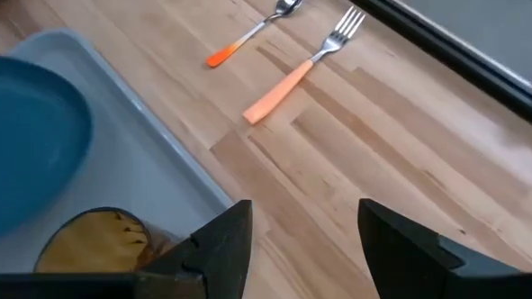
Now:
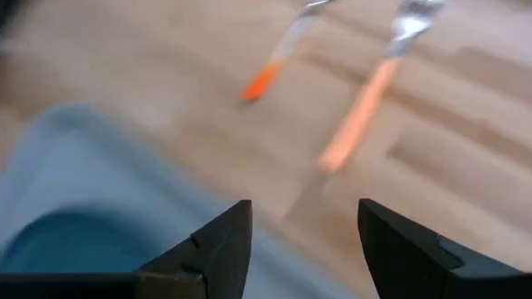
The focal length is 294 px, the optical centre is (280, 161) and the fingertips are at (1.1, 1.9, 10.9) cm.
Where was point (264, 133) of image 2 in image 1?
[213, 89]
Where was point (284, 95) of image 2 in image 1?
[235, 67]
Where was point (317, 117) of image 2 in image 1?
[253, 87]
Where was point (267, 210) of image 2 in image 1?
[199, 140]
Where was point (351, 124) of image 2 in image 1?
[273, 95]
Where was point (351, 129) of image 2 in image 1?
[272, 99]
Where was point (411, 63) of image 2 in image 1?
[323, 68]
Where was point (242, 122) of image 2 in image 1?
[201, 79]
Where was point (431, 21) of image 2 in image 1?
[341, 47]
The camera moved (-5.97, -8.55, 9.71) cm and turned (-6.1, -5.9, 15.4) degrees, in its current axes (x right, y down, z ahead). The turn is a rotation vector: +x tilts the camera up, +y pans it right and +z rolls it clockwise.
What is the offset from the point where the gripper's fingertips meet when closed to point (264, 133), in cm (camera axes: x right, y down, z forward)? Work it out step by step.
Match in image 1: (213, 89)
Lens distortion: small
Corrected for the turn = (213, 89) rotated by (6.1, 5.9, -15.4) degrees = (222, 74)
Shift in y = 74 − 133 = -59 px
Pixels from centre = 74 − 161 = -87 px
Depth = (focal length × move down − pixels from centre × move ahead) / shift = (294 × (-8.55) − (-87) × 9.71) / (-59) = (-2513.7 − (-844.77)) / (-59) = -1668.93 / (-59) = 28.3 cm
Right of the camera = (x − centre x) × depth / focal length = (264 − 280) × 28.3 / 294 = -1.5 cm
Down from the camera = (y − centre y) × depth / focal length = (133 − 161) × 28.3 / 294 = -2.7 cm
Offset = (right, down, depth) − fingertips = (-1.5, -2.7, 28.3) − (1.1, 1.9, 10.9) = (-2.6, -4.6, 17.4) cm
If I closed now, would that point be between the fingertips? no
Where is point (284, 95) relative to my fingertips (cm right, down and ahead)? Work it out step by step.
Match in image 1: (235, 67)
Lens distortion: small
Corrected for the turn = (235, 67) rotated by (6.1, 5.9, -15.4) degrees = (236, 45)
Shift in y = 45 − 95 = -50 px
Pixels from centre = 45 − 161 = -116 px
Depth = (focal length × move down − pixels from centre × move ahead) / shift = (294 × (-8.55) − (-116) × 9.71) / (-50) = (-2513.7 − (-1126.36)) / (-50) = -1387.34 / (-50) = 27.7 cm
Right of the camera = (x − centre x) × depth / focal length = (284 − 280) × 27.7 / 294 = 0.4 cm
Down from the camera = (y − centre y) × depth / focal length = (95 − 161) × 27.7 / 294 = -6.2 cm
Offset = (right, down, depth) − fingertips = (0.4, -6.2, 27.7) − (1.1, 1.9, 10.9) = (-0.7, -8.1, 16.8) cm
If I closed now, would that point be between the fingertips? no
